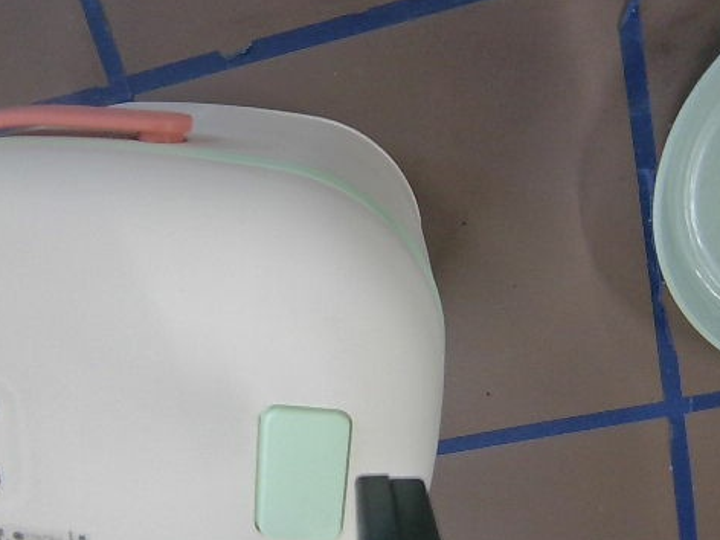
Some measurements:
Input: Check if the spot at pixel <363, 496> is closer to camera than the spot at pixel <8, 350>.
Options: No | Yes
Output: Yes
Input: Check if the spot at pixel <278, 162> is closer to camera than the spot at pixel <51, 51>.
Options: Yes | No
Output: Yes
Input: Check if the spot at pixel <127, 495> is closer to camera than the spot at pixel <78, 3>.
Options: No | Yes
Output: Yes
